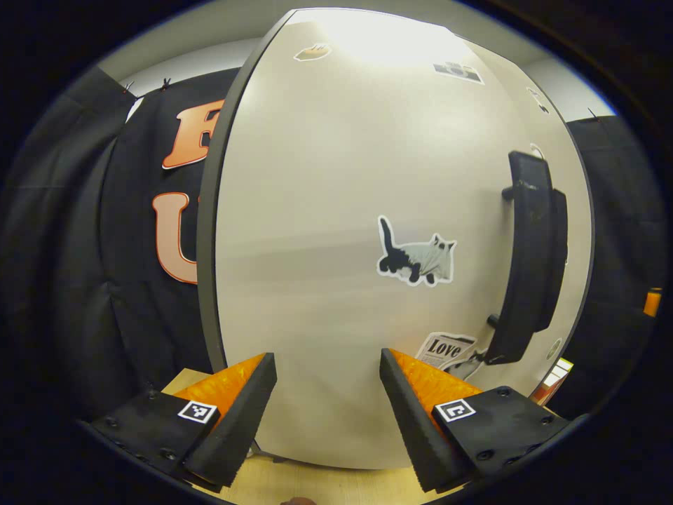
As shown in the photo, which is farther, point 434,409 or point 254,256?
point 254,256

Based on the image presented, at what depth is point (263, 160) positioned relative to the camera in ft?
0.55

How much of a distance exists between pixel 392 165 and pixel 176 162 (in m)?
0.81

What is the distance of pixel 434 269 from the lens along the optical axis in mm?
170

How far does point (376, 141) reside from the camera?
0.17 m

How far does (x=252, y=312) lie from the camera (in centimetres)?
17.5

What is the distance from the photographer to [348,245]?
17.0 cm

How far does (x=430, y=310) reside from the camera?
0.17 metres

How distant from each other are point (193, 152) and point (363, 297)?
808 mm

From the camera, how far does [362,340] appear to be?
175 mm

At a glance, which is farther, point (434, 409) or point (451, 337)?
point (451, 337)

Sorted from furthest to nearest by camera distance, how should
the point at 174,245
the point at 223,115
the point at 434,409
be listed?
the point at 174,245, the point at 223,115, the point at 434,409

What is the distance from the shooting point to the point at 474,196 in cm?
16.5

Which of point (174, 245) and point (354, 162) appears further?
point (174, 245)

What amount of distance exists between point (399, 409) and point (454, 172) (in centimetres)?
20.0

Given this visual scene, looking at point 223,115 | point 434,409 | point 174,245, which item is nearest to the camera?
point 434,409

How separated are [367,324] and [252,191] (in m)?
0.16

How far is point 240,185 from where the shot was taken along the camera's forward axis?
0.17 metres

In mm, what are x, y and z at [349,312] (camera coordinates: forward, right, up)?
(173, 11, -54)

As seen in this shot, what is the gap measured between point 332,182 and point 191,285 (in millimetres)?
708

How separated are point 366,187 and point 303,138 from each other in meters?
0.07

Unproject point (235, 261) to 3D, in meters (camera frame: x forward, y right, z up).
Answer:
(0.172, -0.083, -0.008)

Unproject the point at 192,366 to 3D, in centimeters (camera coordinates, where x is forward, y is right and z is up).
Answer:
(67.2, -59.1, -53.4)
